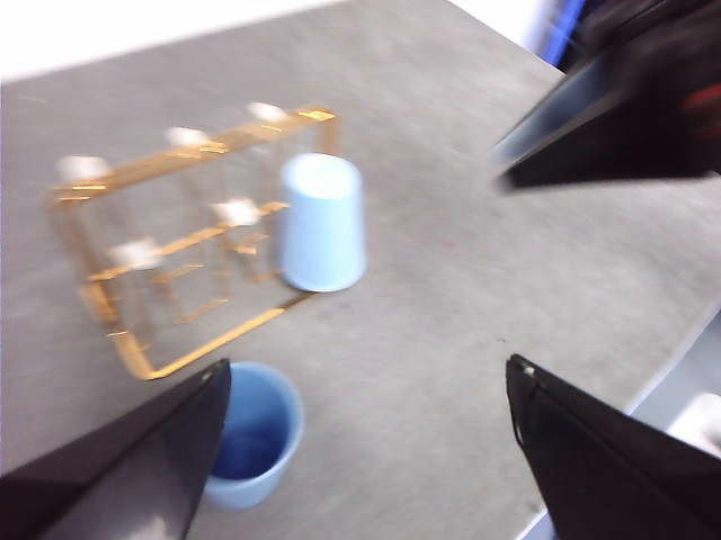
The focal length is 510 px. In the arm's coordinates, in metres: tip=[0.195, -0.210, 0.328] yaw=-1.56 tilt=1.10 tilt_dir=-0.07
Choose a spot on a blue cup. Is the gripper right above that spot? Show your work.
Blue cup: pixel (321, 233)
Spot straight below the gripper: below the picture
Gap right in the picture ≈ -0.012 m
Gap up in the picture ≈ 0.257 m
Picture right, in the arm's axes = (cos(yaw), sin(yaw)) = (cos(-1.56), sin(-1.56)) = (0.011, -1.000)
Picture up, in the arm's axes = (-sin(yaw), cos(yaw)) = (1.000, 0.011)
Move = gap right × picture right + gap up × picture up = -0.012 × (0.011, -1.000) + 0.257 × (1.000, 0.011) = (0.257, 0.015) m
Goal = tip + move = (0.195, -0.210) + (0.257, 0.015) = (0.452, -0.195) m
Length of the move = √(0.257² + 0.015²) = 0.257 m
Lined up (within 0.02 m)? 0.257 ≥ 0.02, so no
